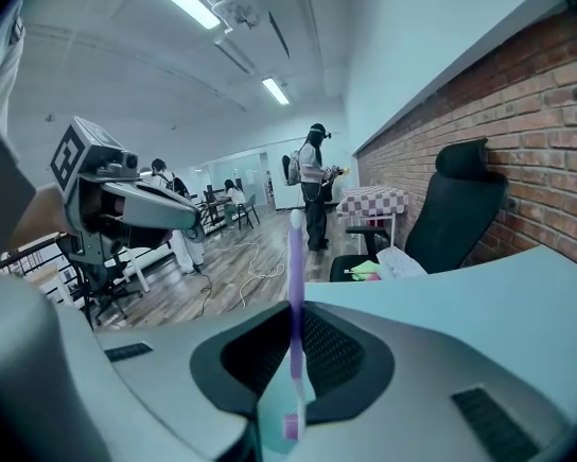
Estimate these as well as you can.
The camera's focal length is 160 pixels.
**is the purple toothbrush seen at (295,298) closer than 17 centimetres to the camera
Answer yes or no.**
yes

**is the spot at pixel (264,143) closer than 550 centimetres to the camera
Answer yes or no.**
yes

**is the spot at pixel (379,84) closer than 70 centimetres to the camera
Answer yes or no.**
no

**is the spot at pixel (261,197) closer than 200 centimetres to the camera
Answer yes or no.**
no

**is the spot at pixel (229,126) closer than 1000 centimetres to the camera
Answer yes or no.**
yes

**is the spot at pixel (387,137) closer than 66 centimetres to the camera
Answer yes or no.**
no

